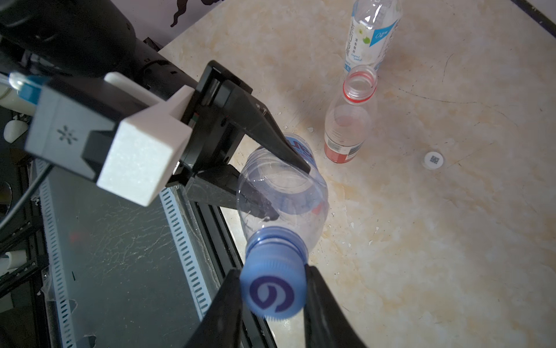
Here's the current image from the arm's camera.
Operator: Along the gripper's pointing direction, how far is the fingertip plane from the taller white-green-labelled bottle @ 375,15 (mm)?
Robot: about 239 mm
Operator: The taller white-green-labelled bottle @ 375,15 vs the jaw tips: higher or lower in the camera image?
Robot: higher
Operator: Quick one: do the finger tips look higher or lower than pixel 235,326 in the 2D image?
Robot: higher
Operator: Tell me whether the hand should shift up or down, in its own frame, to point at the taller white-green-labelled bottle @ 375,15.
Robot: up
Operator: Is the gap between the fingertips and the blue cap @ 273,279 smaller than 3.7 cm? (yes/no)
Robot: yes
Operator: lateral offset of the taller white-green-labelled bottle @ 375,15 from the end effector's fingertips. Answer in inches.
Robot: right by 5.1 in
